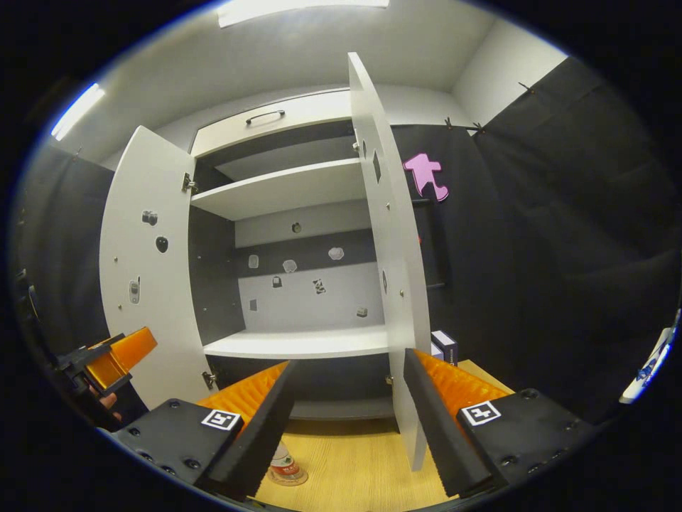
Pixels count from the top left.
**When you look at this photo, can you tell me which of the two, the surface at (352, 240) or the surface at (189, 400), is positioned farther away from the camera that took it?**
surface at (352, 240)

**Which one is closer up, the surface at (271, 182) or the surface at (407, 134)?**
surface at (271, 182)

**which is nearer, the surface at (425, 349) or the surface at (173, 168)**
surface at (425, 349)

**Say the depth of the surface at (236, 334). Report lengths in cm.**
65.4

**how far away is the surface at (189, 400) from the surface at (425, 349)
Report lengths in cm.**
55.3

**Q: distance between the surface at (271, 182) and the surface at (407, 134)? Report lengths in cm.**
82.7

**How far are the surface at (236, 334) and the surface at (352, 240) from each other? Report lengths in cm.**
52.1

